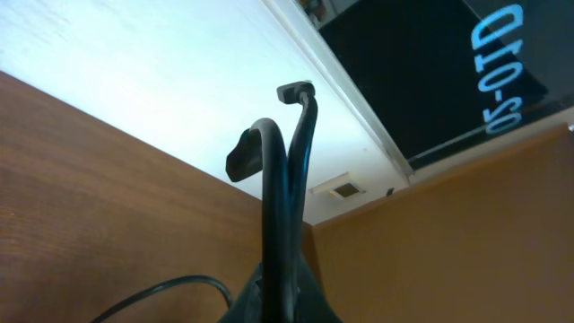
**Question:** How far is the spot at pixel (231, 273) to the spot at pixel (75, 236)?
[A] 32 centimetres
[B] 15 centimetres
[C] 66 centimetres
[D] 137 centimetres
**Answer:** A

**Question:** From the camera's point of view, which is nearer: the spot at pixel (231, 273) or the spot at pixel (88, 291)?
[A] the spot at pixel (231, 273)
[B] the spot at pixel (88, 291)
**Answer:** B

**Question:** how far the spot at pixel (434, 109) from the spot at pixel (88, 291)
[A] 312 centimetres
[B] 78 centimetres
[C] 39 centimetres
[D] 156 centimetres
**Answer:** B

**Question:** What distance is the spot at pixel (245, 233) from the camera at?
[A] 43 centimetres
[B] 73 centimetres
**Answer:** B

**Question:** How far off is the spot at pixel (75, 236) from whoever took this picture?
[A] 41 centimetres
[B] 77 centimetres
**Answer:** A

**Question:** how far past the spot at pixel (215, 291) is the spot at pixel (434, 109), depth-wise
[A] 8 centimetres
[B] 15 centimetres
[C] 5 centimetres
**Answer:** B

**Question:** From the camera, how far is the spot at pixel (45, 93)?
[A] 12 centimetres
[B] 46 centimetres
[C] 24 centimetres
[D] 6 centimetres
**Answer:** B

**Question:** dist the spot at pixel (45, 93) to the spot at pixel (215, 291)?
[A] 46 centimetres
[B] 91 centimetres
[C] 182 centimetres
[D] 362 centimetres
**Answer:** A

